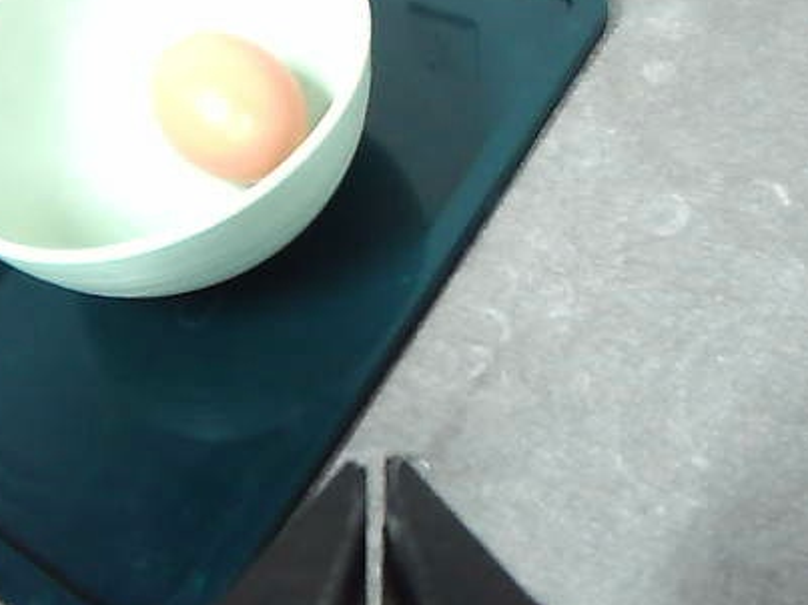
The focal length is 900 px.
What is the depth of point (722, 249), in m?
0.255
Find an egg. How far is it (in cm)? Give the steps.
Pixel: (233, 107)
Edges: (178, 152), (273, 57)
Size in pixels = sqrt((273 - 178)**2 + (152 - 57)**2) = 134 px
Actual size ~ 4.0 cm
Depth = focal length * actual size / size in pixels = 900 * 4.0 / 134 = 26.9 cm
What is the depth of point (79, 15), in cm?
28.8
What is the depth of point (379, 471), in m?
0.241
